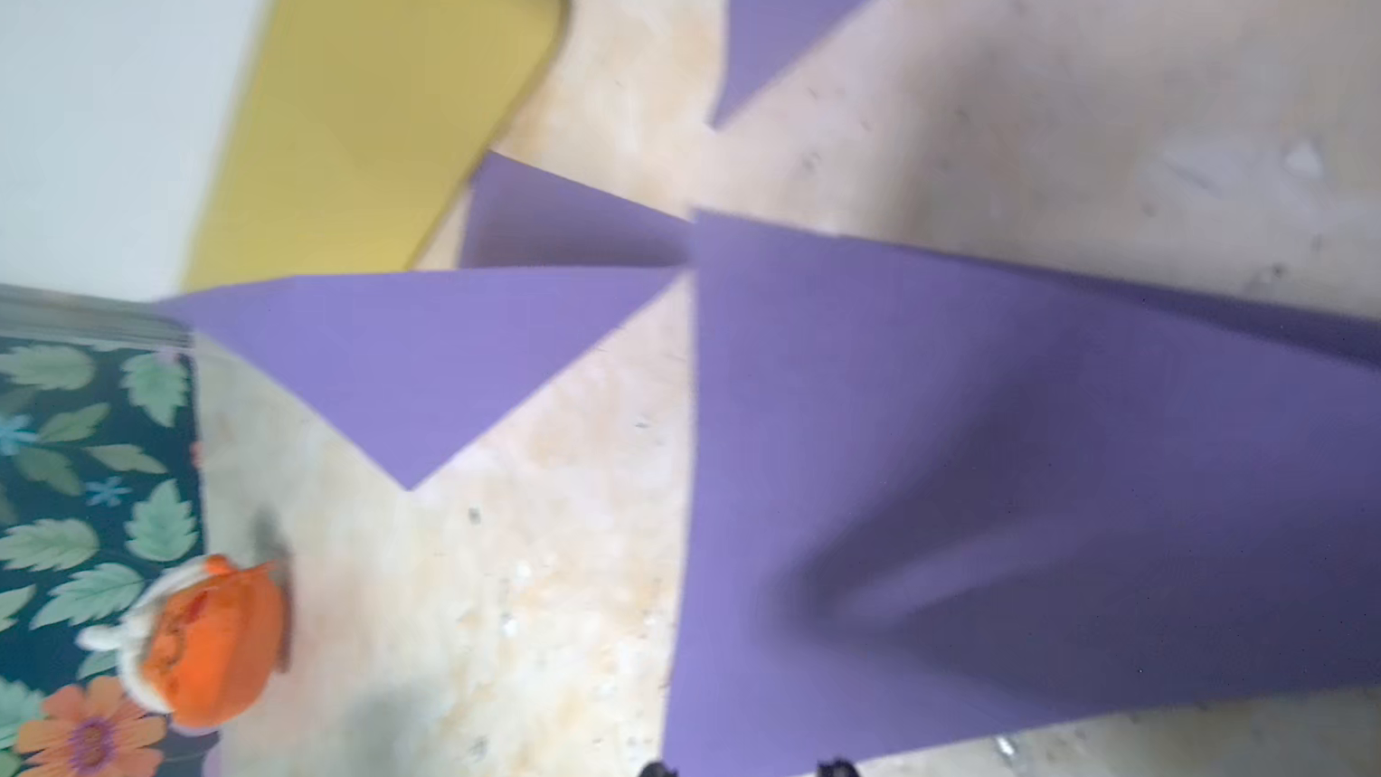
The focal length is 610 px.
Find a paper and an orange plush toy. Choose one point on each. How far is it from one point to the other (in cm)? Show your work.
Paper: at (1047, 502), depth ≈ 11.0 cm
Orange plush toy: at (197, 641), depth ≈ 35.6 cm
Difference across the image ≈ 38.2 cm
Depth difference = 35.6 - 11.0 = 24.6 cm
Total distance = √(difference across the image² + depth difference²) = √(38.2² + 24.6²) = 45.4 cm
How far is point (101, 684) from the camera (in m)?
0.551
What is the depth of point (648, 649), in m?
0.179
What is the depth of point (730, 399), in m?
0.159
